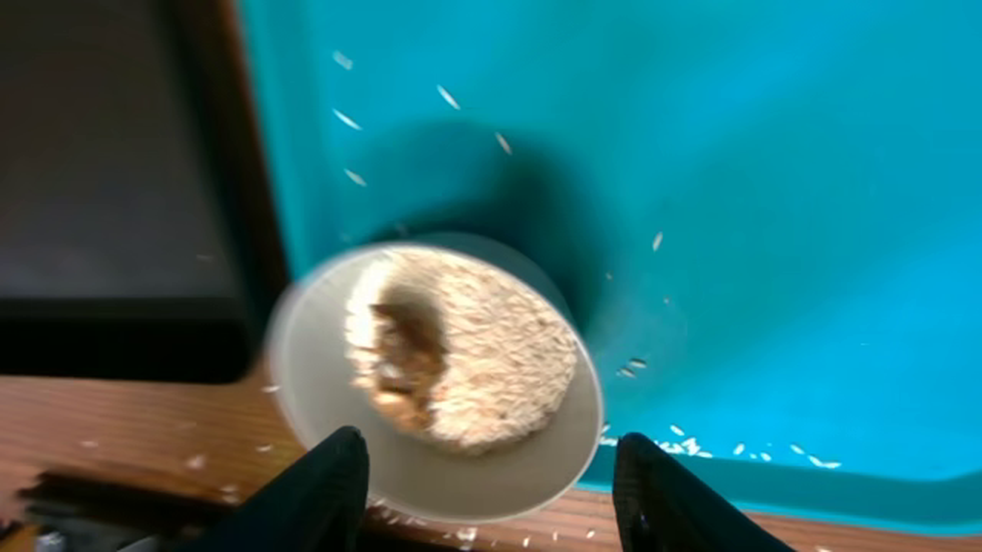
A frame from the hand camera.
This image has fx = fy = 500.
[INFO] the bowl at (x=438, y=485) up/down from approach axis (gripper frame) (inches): down 4.0
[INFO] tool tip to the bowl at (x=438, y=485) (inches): 5.2
